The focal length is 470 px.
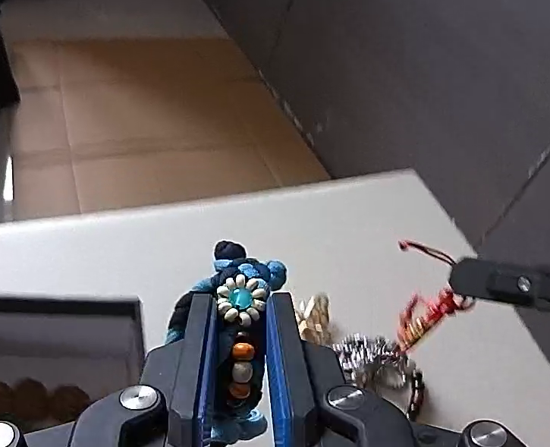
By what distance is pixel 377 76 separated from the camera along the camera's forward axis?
0.86m

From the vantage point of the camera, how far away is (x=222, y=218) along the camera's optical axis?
0.30 metres

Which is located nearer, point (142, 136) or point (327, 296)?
point (327, 296)

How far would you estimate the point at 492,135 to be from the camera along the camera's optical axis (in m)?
0.67

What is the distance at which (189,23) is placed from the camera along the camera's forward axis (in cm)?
134.8

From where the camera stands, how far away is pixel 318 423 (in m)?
0.08

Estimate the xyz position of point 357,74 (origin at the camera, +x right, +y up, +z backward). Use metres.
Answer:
(0.173, 0.301, -0.913)

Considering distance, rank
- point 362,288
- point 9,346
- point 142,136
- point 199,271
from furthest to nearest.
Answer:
point 142,136, point 362,288, point 199,271, point 9,346

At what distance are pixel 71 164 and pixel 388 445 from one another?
902 millimetres

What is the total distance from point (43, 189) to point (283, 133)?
570 mm

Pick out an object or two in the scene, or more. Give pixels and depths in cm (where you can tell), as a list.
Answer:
- blue braided bracelet (240, 301)
- brown floor (144, 115): 100.7 cm
- open black jewelry box (19, 316): 16.7 cm
- red cord (425, 313)

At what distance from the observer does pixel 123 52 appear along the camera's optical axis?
3.769ft

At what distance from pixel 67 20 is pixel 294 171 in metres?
0.82

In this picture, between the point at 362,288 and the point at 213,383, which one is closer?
the point at 213,383

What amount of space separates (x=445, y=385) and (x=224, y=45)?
125.0 cm

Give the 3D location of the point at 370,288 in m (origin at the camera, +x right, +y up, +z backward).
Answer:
(0.061, -0.042, -0.294)

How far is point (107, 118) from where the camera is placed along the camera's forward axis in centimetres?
96.9

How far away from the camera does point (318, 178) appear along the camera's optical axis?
1.03 meters
